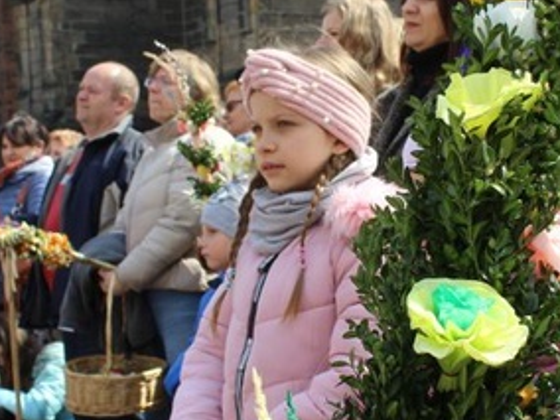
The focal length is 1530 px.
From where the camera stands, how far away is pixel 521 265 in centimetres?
191

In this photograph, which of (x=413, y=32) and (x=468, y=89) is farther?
(x=413, y=32)

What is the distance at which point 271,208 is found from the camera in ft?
11.9

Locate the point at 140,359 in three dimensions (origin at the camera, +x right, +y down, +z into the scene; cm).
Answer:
(-58, 63, 651)

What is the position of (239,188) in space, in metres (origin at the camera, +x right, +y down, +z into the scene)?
(-0.16, -0.09, 6.02)

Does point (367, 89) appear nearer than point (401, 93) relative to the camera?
Yes

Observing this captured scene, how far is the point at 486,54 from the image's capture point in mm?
1953

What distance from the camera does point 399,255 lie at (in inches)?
77.9

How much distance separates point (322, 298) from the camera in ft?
11.4

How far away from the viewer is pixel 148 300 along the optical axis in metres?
7.17

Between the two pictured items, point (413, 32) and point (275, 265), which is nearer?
point (275, 265)

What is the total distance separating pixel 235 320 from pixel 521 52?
1.84 metres

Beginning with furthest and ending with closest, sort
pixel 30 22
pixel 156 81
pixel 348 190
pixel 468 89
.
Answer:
pixel 30 22
pixel 156 81
pixel 348 190
pixel 468 89

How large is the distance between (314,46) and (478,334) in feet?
6.89

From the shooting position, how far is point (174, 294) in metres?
7.09

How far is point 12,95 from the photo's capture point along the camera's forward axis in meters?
30.0

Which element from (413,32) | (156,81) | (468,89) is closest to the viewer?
(468,89)

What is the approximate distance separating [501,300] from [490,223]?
13cm

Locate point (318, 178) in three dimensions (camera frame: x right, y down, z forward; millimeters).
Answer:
(92, -75, 3642)

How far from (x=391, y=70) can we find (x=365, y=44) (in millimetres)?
158

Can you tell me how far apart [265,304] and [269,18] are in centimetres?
1538

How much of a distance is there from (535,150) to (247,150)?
14.6 feet

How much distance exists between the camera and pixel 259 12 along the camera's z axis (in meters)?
18.7
